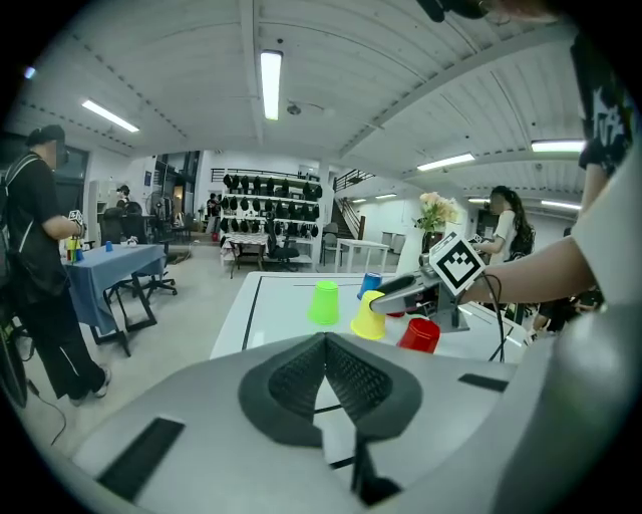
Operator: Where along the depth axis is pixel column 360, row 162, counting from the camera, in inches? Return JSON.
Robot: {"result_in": 139.4}
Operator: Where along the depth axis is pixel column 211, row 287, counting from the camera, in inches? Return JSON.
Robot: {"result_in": 74.3}
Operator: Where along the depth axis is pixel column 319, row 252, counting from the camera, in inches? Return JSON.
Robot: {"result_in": 145.5}
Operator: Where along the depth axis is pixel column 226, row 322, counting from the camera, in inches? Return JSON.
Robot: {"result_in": 10.0}
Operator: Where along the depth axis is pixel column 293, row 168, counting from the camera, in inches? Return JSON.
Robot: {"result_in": 171.5}
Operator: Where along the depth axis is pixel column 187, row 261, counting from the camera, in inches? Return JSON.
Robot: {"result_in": 106.6}
